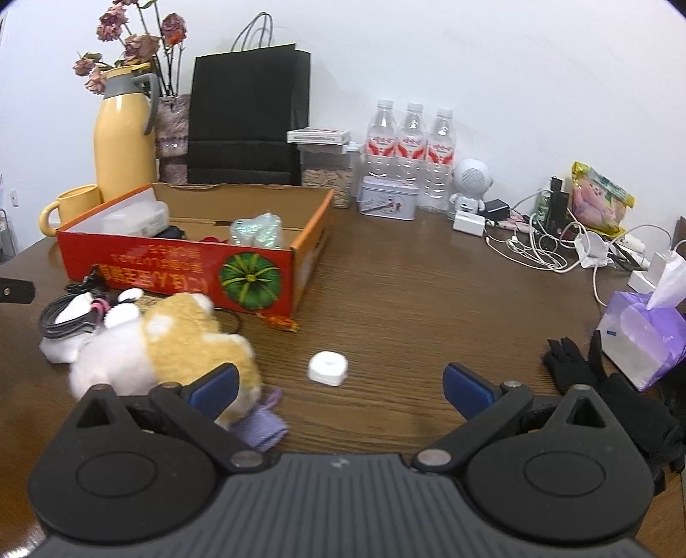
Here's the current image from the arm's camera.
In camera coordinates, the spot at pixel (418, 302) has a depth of 339 mm.
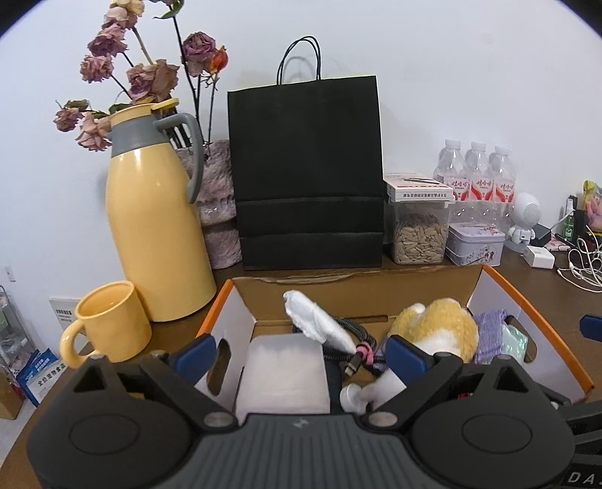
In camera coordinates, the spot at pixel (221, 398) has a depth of 226 mm.
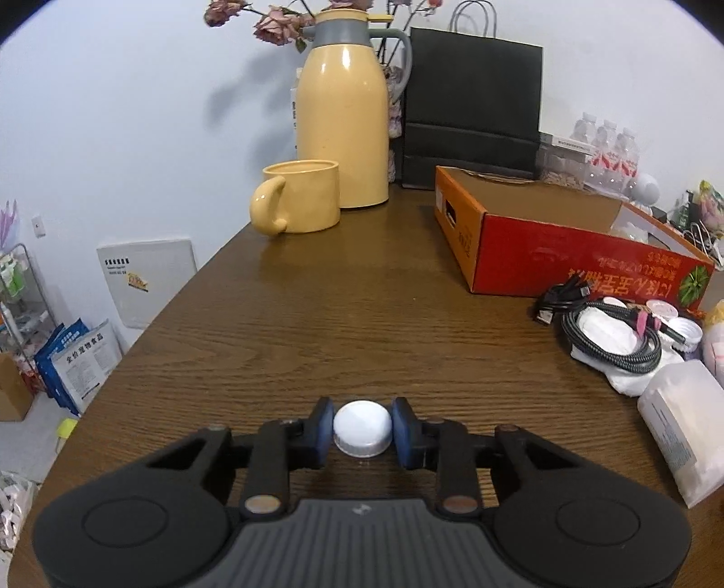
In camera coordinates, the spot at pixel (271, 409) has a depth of 178 mm.
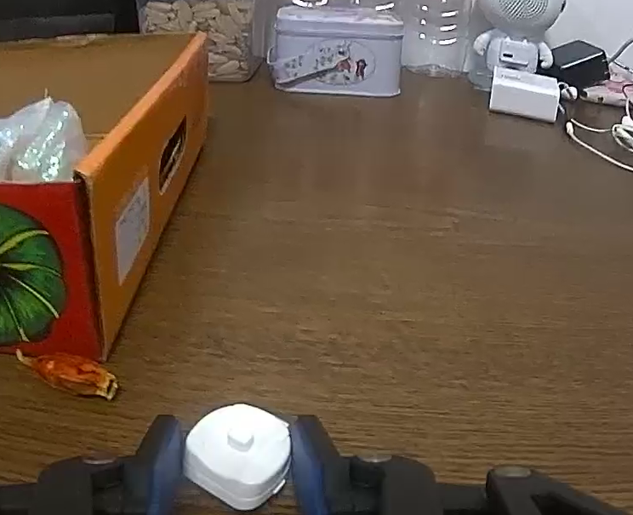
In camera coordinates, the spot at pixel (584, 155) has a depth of 430 mm.
